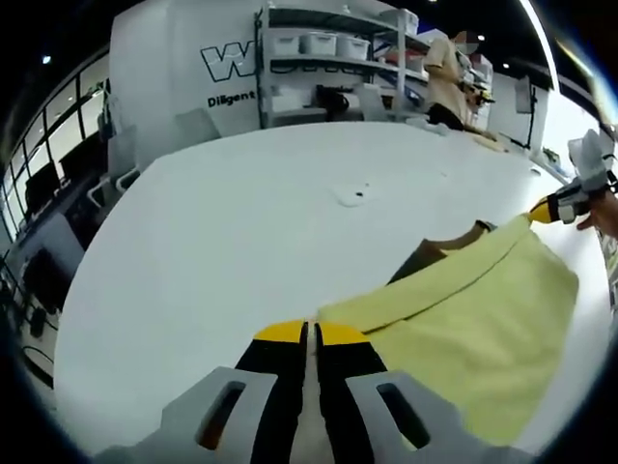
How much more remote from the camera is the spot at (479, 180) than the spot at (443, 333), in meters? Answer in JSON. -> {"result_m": 0.235}
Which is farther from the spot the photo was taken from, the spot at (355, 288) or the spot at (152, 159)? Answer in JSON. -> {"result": "spot at (152, 159)"}
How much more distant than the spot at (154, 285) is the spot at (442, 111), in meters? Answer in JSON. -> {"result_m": 0.838}
